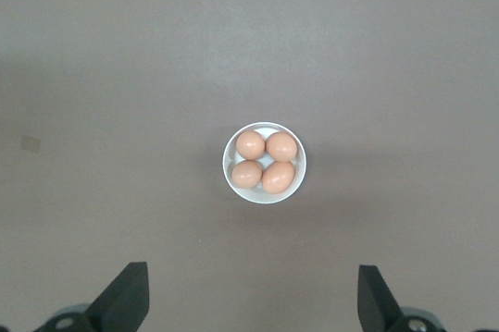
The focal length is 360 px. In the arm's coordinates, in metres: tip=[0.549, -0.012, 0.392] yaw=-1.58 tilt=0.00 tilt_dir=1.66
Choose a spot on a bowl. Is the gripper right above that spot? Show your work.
Bowl: at (264, 163)
Going straight down, the gripper lands at: (271, 156)
Offset right in the picture ≈ -0.011 m
Offset up in the picture ≈ -0.013 m
Picture right, in the arm's axes = (cos(yaw), sin(yaw)) = (cos(-1.58), sin(-1.58)) = (-0.009, -1.000)
Picture up, in the arm's axes = (-sin(yaw), cos(yaw)) = (1.000, -0.009)
Move = offset right · picture right + offset up · picture up = -0.011 · (-0.009, -1.000) + (-0.013) · (1.000, -0.009) = (-0.013, 0.011) m
Target = tip + move = (0.549, -0.012) + (-0.013, 0.011) = (0.536, -0.001) m
Length of the move = √((-0.013)² + 0.011²) = 0.017 m
Lined up (within 0.02 m)? 0.017 < 0.02, so yes
